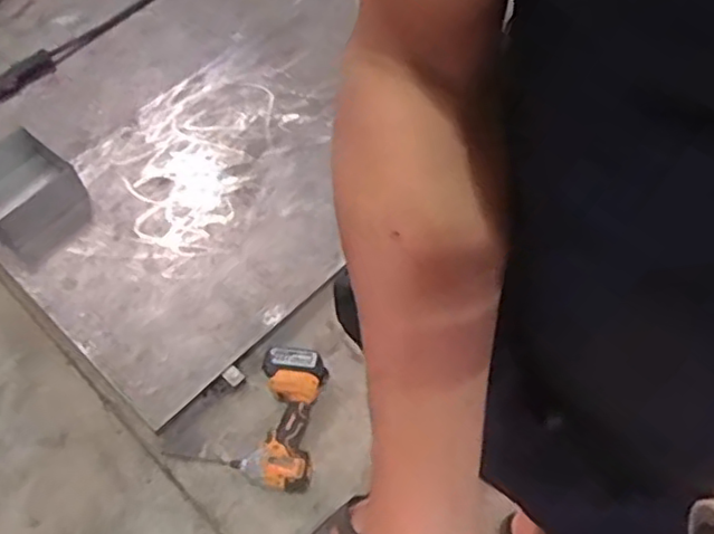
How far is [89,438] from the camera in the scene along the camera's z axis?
1428mm

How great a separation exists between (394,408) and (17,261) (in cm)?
155.6

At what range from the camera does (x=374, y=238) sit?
1.161 feet

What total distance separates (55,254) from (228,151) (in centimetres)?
47.3

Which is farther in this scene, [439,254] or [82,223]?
[82,223]

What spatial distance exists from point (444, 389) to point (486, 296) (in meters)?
0.054

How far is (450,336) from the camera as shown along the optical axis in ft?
1.167

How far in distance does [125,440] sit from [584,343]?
1214mm

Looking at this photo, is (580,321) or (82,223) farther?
(82,223)

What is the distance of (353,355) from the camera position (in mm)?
1455

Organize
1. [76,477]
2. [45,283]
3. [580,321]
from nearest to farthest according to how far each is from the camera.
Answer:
1. [580,321]
2. [76,477]
3. [45,283]

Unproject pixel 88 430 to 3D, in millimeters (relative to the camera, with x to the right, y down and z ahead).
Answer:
(-541, 330, 1435)

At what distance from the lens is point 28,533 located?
1.336 metres

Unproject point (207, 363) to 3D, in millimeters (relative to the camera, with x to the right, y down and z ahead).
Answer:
(-300, 194, 1426)

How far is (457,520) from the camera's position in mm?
350

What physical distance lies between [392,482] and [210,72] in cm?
171.7

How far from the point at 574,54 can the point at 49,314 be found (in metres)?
1.496

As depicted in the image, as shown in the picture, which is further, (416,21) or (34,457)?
(34,457)

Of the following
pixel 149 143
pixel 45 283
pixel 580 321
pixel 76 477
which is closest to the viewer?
pixel 580 321

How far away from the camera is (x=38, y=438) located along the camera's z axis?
4.708ft

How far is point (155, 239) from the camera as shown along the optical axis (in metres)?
1.589

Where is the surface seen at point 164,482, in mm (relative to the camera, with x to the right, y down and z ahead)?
(-365, 409, 1352)

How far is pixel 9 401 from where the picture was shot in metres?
1.538
